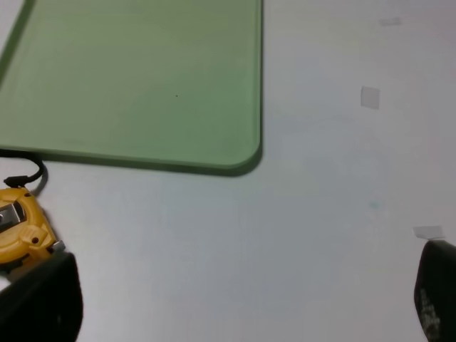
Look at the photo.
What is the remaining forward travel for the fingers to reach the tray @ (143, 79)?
36.4 centimeters
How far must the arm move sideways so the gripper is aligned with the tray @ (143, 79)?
left by 9.5 centimeters
